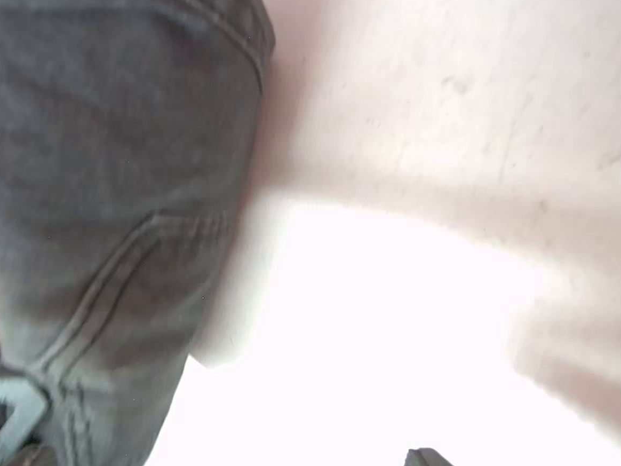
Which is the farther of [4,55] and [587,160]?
[587,160]

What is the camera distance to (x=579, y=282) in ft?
0.369

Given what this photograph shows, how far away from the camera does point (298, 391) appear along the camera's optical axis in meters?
0.175

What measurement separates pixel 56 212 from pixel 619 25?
0.156 metres

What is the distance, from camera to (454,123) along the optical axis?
5.01 inches

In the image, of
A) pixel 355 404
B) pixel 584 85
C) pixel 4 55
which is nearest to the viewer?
pixel 4 55

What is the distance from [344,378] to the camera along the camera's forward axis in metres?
0.158

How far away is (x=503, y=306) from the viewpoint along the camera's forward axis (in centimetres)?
12.3

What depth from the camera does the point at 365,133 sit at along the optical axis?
14.4 cm

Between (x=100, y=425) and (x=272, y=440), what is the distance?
0.095 metres

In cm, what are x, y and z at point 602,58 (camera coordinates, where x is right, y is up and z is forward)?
(7.0, 3.9, 10.8)

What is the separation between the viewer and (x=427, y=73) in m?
0.131

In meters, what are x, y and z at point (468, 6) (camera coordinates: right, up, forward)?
(0.045, 0.062, 0.124)

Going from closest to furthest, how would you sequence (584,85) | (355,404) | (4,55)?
(4,55) < (584,85) < (355,404)

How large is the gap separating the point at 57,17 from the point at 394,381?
0.513ft

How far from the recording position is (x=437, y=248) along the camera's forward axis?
0.132 m

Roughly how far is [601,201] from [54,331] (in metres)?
0.167

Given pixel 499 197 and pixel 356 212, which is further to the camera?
pixel 356 212

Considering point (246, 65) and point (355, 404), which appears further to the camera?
point (355, 404)

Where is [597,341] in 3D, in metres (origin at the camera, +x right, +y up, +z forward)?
(0.075, -0.028, 0.111)

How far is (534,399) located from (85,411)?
155mm

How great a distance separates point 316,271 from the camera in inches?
6.38
